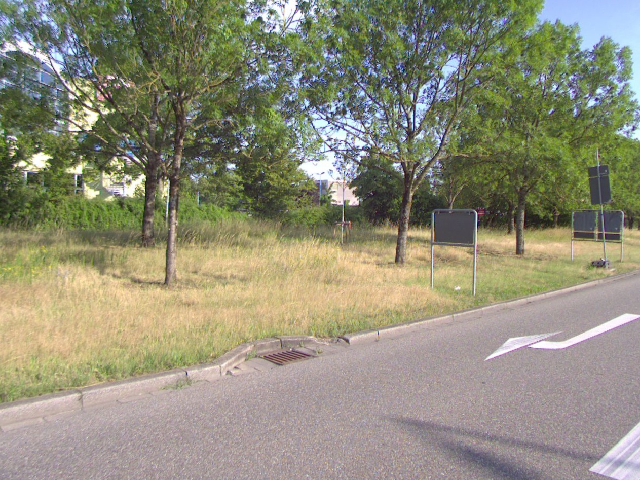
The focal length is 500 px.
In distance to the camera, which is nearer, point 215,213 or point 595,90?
point 595,90

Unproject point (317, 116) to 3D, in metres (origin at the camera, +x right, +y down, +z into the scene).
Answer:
(-0.08, -3.41, 14.32)

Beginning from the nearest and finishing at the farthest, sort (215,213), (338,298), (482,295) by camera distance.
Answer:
(338,298) < (482,295) < (215,213)

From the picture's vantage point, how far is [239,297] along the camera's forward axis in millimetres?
8947

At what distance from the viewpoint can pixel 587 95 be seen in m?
21.7

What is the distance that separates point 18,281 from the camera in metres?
8.51

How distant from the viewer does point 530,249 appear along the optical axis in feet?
83.7

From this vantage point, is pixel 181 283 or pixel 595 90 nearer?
pixel 181 283

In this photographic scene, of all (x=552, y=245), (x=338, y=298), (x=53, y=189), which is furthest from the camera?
(x=552, y=245)

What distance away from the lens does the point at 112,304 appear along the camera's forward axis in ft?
24.2

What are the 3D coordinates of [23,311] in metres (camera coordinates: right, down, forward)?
(-4.35, 1.02, 7.08)

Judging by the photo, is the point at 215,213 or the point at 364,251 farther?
the point at 215,213

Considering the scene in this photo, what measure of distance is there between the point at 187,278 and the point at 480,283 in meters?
6.79

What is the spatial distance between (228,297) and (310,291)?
1.73 metres

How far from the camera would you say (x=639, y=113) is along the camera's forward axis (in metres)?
21.4

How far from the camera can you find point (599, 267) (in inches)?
650

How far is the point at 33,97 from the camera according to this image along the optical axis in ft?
50.7

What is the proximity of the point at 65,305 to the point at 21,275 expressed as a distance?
257 centimetres

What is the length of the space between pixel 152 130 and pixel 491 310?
14.3 metres

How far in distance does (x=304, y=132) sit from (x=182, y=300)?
383 cm

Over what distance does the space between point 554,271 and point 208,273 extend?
9408 mm

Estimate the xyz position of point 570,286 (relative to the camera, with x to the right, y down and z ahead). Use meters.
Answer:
(5.86, 1.04, 12.46)

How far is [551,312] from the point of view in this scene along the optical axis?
9007 mm
